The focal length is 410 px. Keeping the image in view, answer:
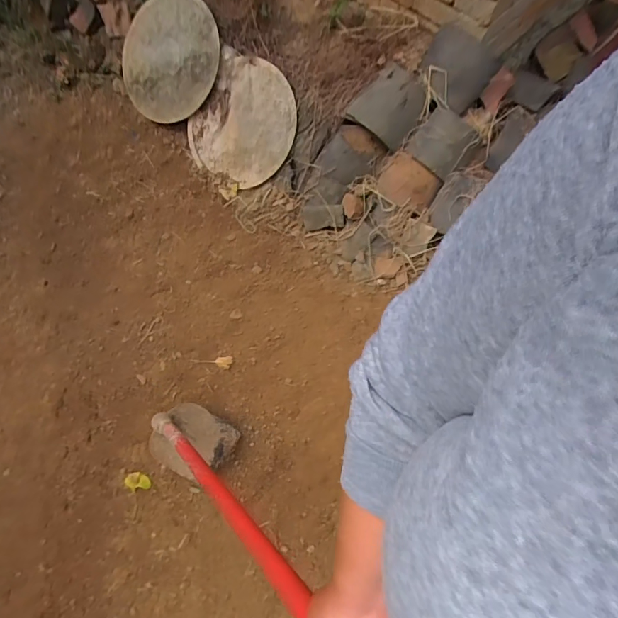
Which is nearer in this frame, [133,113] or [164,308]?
[164,308]

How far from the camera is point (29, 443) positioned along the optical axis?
117.5 centimetres

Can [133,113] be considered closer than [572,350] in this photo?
No

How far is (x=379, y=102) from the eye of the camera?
45.38 inches

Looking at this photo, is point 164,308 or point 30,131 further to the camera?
point 30,131

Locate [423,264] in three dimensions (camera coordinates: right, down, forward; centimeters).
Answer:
(34.0, -12.9, 122.4)

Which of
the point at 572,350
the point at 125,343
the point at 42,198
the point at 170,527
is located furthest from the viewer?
the point at 42,198

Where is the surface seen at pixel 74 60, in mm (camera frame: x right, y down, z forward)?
(-774, -816, 1411)

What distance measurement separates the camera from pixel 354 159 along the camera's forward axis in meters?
1.22

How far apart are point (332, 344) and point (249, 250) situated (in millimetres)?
391

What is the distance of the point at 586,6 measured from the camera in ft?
4.76

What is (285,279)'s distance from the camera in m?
1.25

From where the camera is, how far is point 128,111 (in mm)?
1401

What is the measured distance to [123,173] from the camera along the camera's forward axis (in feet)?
4.46

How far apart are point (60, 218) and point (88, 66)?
1.745ft

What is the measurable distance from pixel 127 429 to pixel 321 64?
1.16 meters

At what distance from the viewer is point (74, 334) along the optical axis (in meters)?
1.24

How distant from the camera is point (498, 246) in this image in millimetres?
173

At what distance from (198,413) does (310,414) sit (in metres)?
0.30

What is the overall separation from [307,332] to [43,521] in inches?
34.68

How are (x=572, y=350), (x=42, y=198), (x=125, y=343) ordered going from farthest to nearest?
(x=42, y=198) → (x=125, y=343) → (x=572, y=350)

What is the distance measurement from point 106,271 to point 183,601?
92.7 centimetres

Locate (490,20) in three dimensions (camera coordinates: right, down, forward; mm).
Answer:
(465, -733, 1086)
